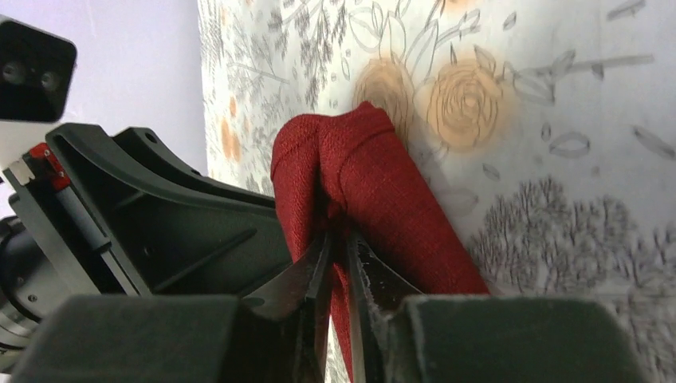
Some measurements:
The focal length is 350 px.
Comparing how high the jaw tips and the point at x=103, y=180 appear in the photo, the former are lower.
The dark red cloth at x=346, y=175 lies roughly 38 millimeters from the fingertips.
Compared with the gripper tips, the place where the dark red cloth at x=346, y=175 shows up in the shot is higher.
